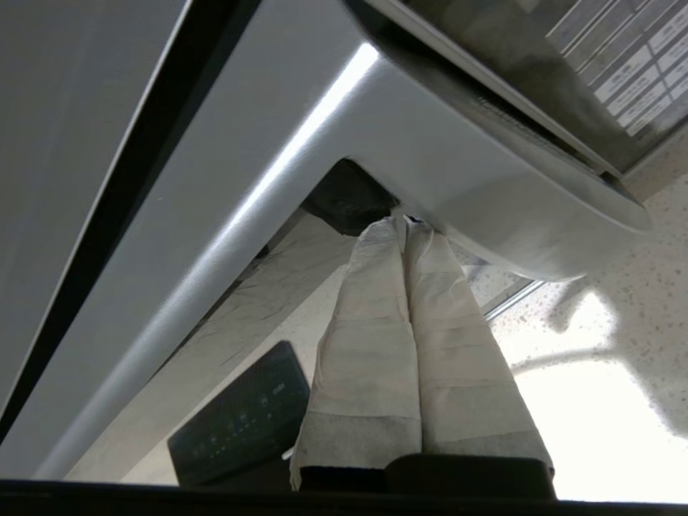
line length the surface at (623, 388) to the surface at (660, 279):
74 mm
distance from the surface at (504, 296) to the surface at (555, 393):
76 mm
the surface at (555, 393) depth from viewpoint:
315 mm
